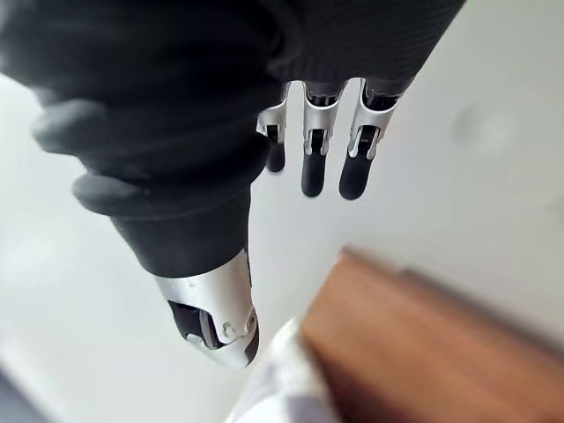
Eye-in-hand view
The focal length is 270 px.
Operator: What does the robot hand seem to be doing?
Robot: Reaching toward items on a surface
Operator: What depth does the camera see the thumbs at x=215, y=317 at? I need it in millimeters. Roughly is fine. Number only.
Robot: 82
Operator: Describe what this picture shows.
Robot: A black and silver robotic hand hovers over a pale surface, with a brown boxy object and a blurry white item beneath it.
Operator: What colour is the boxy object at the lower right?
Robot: It is brown.
